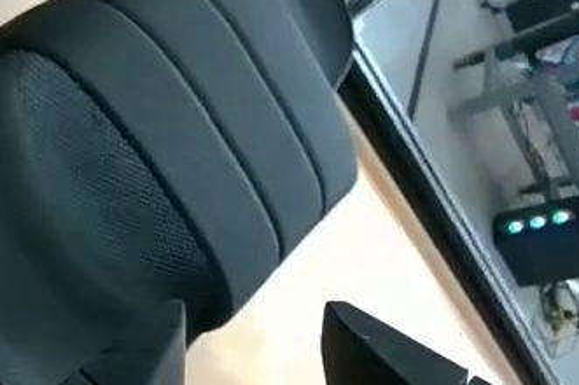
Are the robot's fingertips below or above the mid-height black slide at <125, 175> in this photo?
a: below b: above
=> a
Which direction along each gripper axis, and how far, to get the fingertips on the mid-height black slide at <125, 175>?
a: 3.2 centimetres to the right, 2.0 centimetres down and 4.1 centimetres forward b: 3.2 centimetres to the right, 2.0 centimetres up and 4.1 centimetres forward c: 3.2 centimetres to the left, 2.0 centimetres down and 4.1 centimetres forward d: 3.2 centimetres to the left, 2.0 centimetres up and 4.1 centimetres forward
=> d
